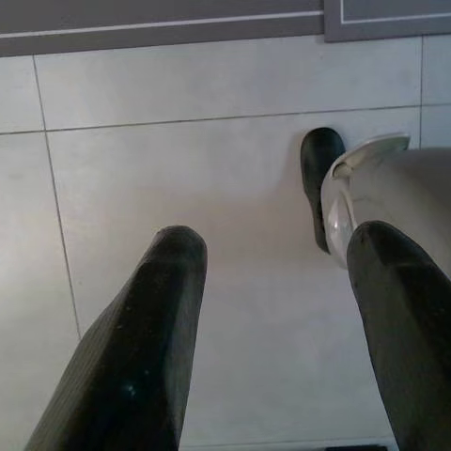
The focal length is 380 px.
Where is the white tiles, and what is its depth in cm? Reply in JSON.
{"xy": [184, 93], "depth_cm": 56.2}
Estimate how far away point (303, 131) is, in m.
0.57
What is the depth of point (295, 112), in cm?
56.4
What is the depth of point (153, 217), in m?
0.60
